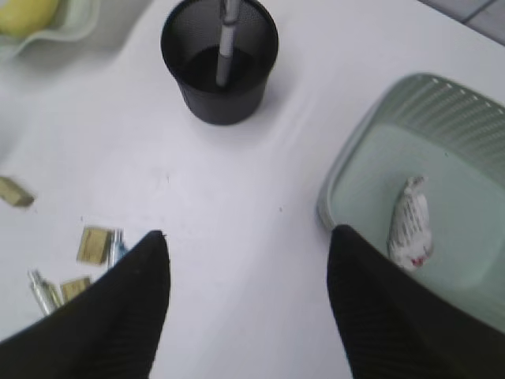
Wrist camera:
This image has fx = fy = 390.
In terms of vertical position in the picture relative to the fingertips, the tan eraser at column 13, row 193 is further up.
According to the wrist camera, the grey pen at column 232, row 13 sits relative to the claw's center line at 2.5 inches up.
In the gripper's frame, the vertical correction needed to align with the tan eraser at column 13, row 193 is 3.0 inches down.
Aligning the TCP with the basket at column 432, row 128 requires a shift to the right.
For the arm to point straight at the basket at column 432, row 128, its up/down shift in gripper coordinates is 1.3 inches down.
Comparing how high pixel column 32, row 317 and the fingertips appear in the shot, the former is lower.
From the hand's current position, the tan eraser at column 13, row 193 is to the left.
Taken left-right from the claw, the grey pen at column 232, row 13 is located 0.3 inches left.
